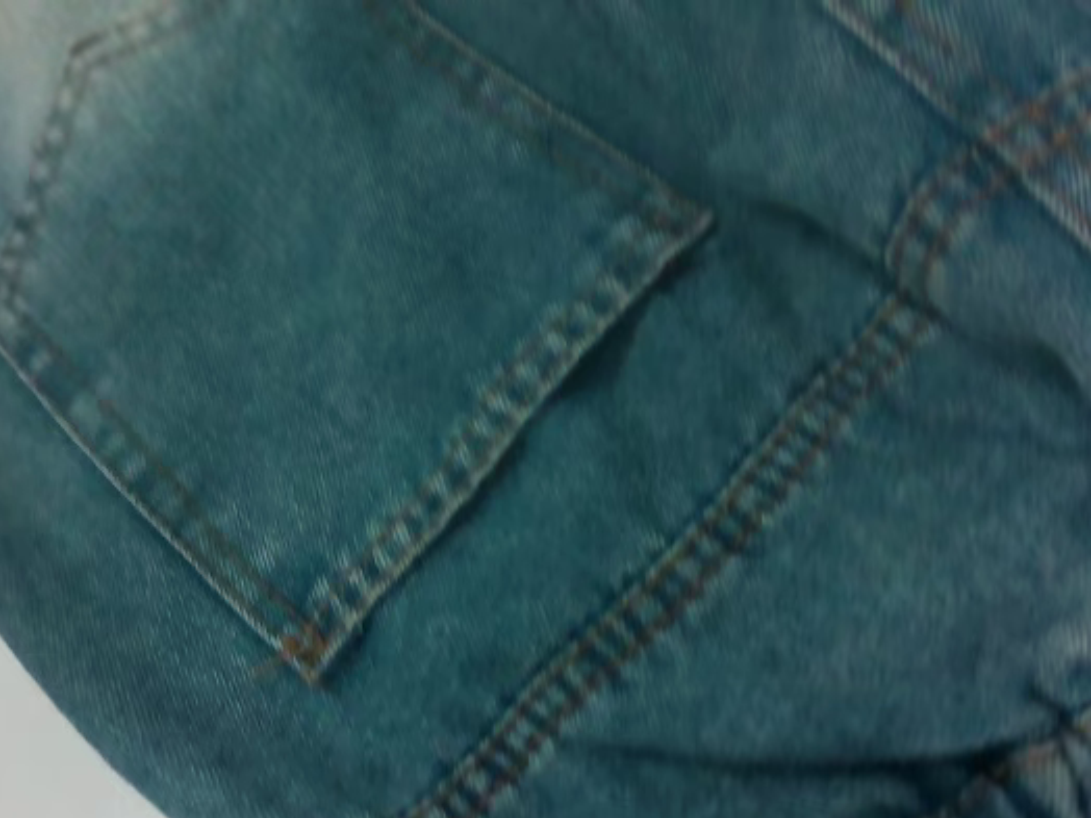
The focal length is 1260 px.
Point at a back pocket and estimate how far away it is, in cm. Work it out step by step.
Location: (348, 354)
Edges: (101, 468), (468, 48)
Size in pixels = sqrt((468 - 101)^2 + (468 - 48)^2) = 558 px
Real size: about 11.7 cm
Depth = focal length * real size / size in pixels = 1260 * 11.7 / 558 = 26.4 cm
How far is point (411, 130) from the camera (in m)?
0.264
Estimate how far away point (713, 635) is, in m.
0.222
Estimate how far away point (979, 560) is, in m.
0.212
